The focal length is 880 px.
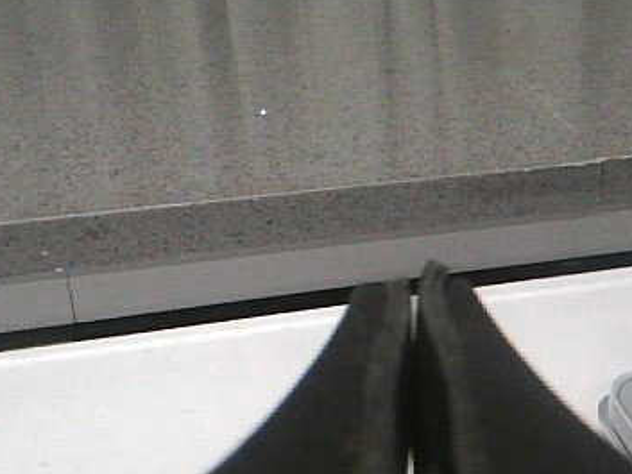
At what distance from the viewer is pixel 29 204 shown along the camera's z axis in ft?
2.008

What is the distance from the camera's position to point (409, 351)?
0.361 ft

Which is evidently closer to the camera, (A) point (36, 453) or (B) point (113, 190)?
(A) point (36, 453)

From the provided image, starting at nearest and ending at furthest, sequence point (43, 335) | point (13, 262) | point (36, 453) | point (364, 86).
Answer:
point (36, 453) → point (13, 262) → point (43, 335) → point (364, 86)

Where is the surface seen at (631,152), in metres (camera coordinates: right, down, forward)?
(0.229, -0.060, 0.620)

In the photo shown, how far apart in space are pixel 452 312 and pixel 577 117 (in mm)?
616

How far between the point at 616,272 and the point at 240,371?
0.290 metres

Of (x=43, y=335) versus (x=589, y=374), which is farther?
(x=43, y=335)

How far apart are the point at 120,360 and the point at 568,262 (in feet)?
1.087

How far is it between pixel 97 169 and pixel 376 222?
20.6cm

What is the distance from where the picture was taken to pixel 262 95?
0.769 m

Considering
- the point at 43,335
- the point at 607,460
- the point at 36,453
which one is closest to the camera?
the point at 607,460

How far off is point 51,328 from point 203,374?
0.120m

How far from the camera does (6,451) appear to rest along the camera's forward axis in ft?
1.804

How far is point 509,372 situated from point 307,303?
22.13 inches

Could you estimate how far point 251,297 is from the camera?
64.5 centimetres

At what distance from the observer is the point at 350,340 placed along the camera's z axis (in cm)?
10.5

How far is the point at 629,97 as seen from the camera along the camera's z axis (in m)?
0.713

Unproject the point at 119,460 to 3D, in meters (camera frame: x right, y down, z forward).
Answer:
(-0.110, 0.125, 0.536)

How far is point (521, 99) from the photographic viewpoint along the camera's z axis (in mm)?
724

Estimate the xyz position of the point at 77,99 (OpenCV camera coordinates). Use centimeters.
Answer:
(-20.6, -12.1, 78.6)

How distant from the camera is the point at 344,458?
7.8 centimetres

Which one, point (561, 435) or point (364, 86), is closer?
point (561, 435)
